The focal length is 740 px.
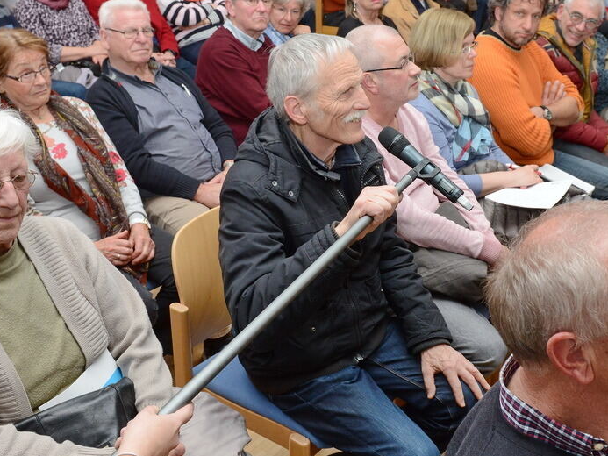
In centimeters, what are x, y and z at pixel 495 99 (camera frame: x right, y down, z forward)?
(79, -53, 296)

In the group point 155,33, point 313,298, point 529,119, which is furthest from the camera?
point 155,33

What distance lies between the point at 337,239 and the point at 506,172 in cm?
142

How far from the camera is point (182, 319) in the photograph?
195cm

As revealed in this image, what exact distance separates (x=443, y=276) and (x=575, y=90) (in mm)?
1700

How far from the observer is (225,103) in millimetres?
3232

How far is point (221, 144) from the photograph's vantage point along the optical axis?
3.03 m

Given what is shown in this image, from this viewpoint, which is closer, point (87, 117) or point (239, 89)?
point (87, 117)

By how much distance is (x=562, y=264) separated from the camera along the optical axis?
1.01 metres

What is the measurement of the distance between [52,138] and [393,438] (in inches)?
59.0

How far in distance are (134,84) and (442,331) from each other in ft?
5.24

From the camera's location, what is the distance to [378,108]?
7.53 feet

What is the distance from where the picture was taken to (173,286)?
8.30 feet

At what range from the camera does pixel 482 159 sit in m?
2.81

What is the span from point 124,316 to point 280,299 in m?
0.71

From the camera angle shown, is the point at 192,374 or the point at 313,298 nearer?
the point at 313,298

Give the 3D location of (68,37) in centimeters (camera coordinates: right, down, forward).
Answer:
(-133, -109, 426)

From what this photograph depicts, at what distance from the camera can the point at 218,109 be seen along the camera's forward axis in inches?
128

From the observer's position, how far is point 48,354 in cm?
158

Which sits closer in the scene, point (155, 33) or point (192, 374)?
point (192, 374)

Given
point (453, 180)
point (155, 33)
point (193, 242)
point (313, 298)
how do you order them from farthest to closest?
point (155, 33) → point (453, 180) → point (193, 242) → point (313, 298)

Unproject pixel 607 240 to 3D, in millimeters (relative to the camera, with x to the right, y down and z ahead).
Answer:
(423, 18, 1003)

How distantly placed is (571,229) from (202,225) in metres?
1.18
